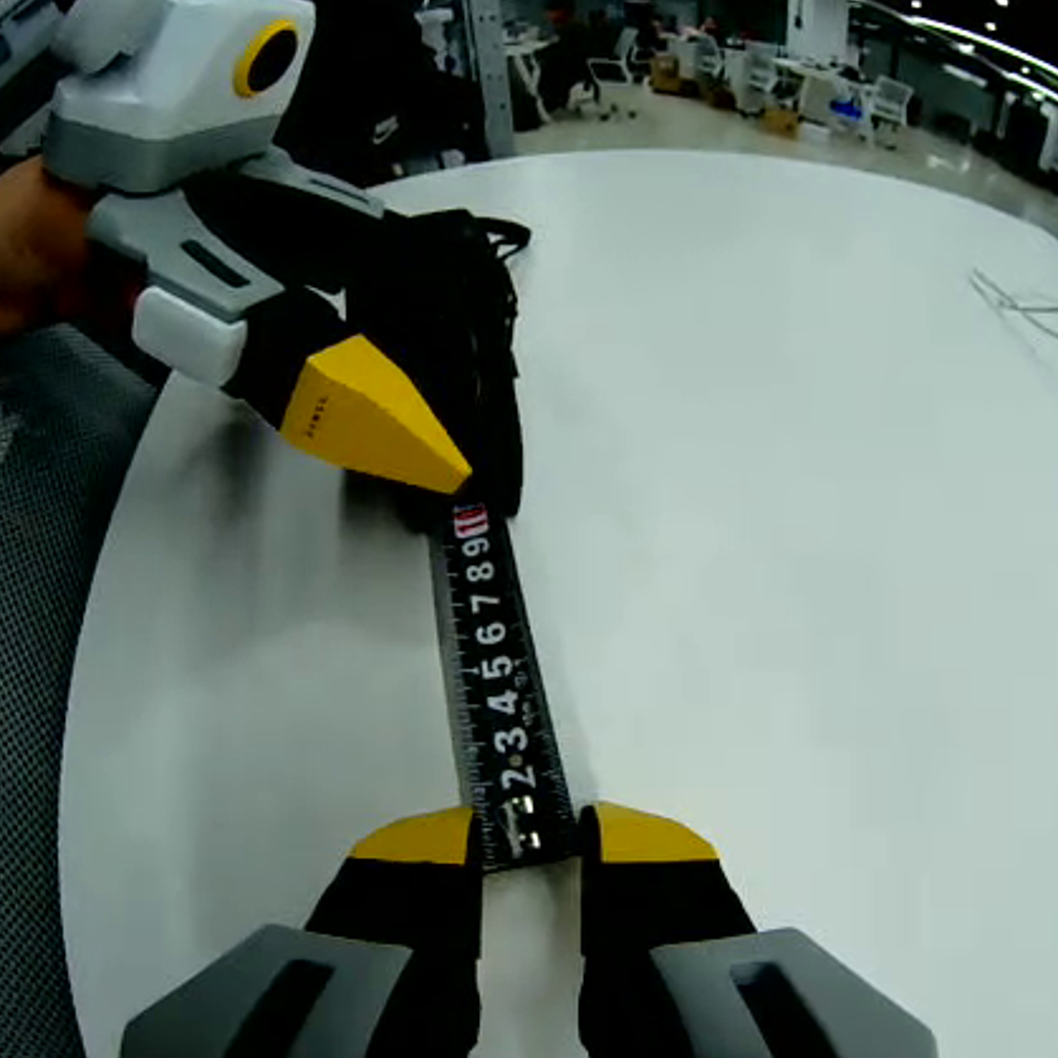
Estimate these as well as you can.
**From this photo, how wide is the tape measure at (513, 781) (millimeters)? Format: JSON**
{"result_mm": 21}

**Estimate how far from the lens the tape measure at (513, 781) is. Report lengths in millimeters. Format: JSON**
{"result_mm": 109}

